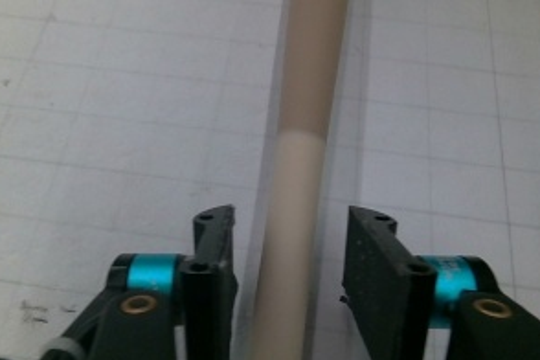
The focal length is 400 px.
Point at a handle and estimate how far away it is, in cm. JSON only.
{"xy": [311, 63], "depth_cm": 12.5}
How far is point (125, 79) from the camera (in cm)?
14.1
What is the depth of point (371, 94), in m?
0.140
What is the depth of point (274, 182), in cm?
10.6
